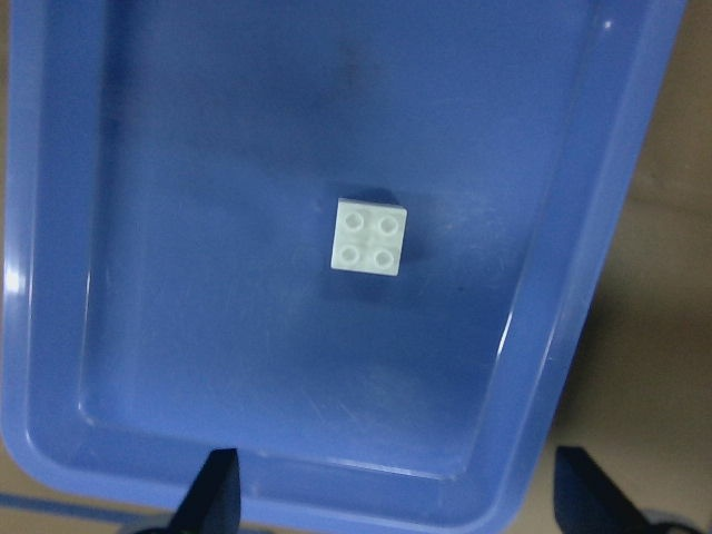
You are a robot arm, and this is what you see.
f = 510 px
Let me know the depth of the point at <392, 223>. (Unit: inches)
Somewhere near 8.9in.
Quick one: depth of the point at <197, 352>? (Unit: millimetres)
Maybe 253mm.
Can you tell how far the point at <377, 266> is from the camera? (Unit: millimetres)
231mm from the camera.
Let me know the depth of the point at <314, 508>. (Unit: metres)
The point at <314, 508> sits about 0.244m away.
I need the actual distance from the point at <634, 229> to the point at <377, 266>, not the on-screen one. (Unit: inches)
They're about 4.8in apart.
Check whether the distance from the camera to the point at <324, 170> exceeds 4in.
yes
